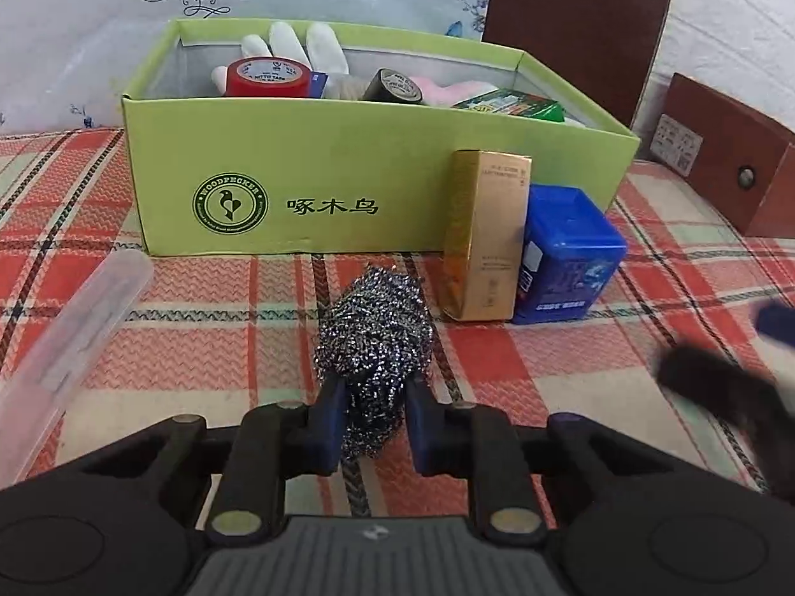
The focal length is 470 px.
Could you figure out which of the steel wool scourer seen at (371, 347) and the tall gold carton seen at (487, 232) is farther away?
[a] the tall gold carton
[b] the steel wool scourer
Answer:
a
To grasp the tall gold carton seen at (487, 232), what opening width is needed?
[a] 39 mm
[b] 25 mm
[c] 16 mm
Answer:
a
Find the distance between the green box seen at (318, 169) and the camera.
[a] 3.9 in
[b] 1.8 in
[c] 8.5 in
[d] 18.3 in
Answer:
c
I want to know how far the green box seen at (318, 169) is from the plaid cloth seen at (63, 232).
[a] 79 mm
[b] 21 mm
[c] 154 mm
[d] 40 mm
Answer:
c
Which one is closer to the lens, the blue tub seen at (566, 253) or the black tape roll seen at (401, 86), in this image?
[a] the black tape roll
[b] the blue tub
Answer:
b
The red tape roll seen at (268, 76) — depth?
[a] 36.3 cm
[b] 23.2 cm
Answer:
b
